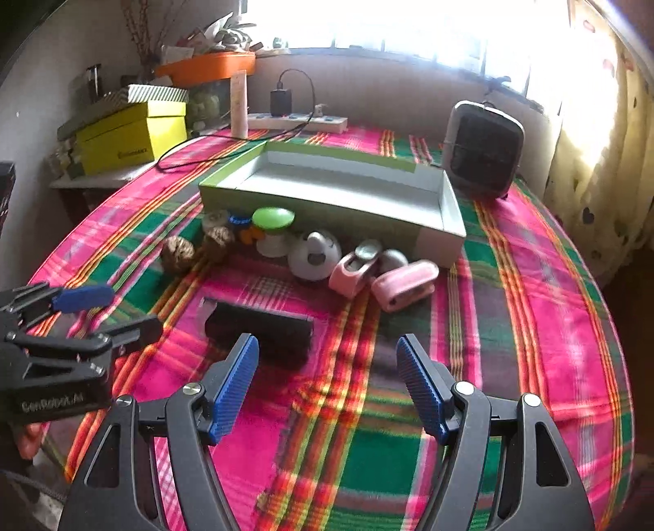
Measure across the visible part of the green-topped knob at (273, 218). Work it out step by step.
Actual size ≈ 3.3 cm
Endpoints: (251, 218), (294, 218)
Apparent size = 294 - 251 = 43 px
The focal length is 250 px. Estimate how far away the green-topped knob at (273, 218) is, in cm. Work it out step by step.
Depth = focal length · actual size / apparent size = 250 · 3.3 / 43 = 19.2 cm
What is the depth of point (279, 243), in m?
0.20
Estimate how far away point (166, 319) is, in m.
0.15
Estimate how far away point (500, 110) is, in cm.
44.5
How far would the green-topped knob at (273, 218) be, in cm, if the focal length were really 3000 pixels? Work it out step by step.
Depth = focal length · actual size / apparent size = 3000 · 3.3 / 43 = 230.2 cm
